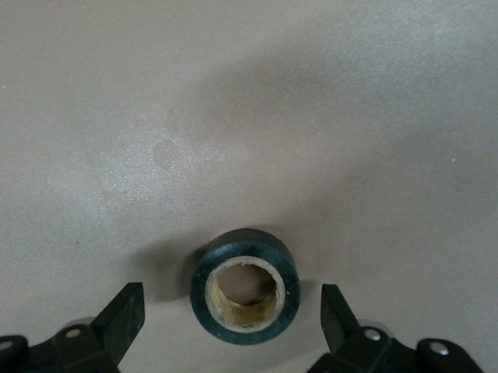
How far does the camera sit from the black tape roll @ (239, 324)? 14 cm
